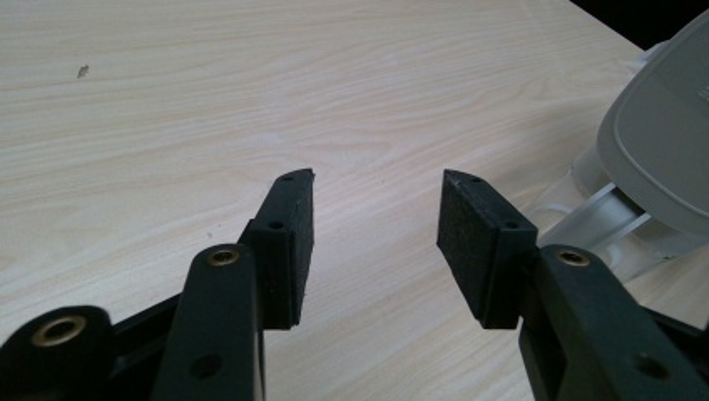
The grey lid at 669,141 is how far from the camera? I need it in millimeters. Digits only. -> 147
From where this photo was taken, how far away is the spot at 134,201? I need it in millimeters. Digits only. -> 213
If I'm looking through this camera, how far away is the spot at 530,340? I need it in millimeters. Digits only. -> 75
